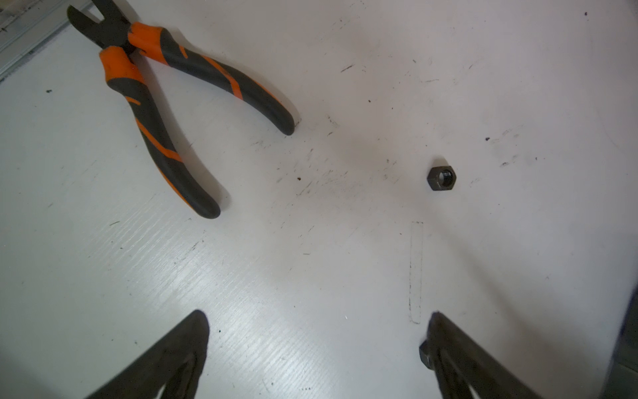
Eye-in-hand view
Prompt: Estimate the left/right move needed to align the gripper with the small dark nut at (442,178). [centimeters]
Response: Roughly 11.4 cm to the right.

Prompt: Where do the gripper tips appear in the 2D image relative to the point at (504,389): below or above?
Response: The gripper tips appear above the point at (504,389) in the 2D image.

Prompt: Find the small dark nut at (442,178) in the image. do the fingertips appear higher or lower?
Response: The fingertips are lower in the image.

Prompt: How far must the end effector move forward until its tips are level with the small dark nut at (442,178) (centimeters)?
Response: About 12.5 cm.

